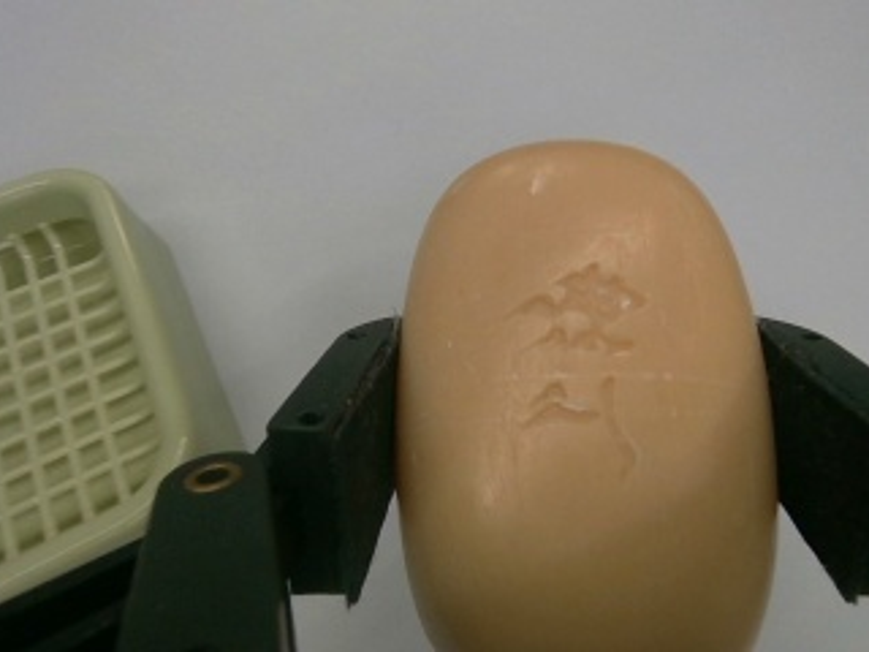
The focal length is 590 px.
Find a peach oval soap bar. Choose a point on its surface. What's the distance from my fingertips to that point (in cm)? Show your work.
Where the fingertips would meet: at (563, 365), depth ≈ 11.4 cm
Peach oval soap bar: at (587, 493), depth ≈ 7.2 cm
Ahead = object depth − fingertip depth = 7.2 − 11.4 = -4.2 cm
Right of the fingertips ≈ 0.0 cm
Down from the fingertips ≈ 1.3 cm
Distance = √(ahead² + right² + down²) = √((-4.2)² + 0.0² + 1.3²) = 4.4 cm
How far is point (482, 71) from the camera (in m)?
0.248
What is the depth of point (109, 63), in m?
0.250
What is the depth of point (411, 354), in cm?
8.5
